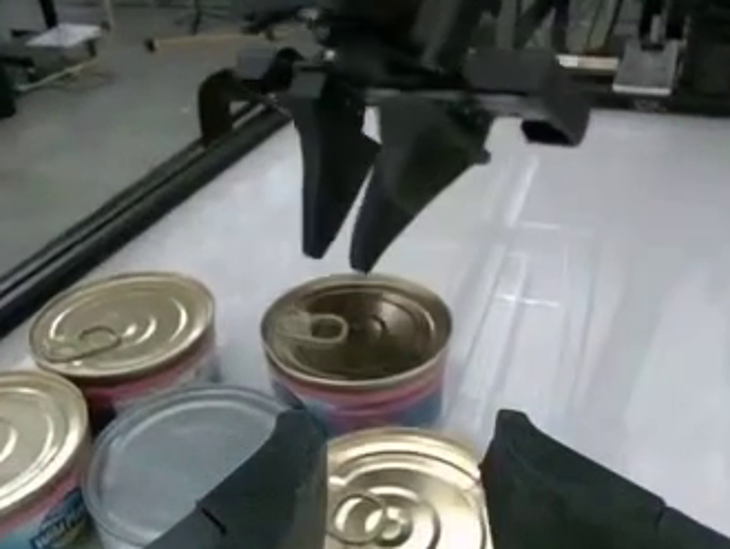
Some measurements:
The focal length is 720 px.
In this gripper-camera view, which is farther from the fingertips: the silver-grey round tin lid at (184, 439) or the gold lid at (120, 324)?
The gold lid
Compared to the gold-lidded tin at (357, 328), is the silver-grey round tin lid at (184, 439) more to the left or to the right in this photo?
Left
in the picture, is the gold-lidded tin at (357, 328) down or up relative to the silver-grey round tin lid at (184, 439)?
Up
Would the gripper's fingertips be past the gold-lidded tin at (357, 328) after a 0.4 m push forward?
Yep
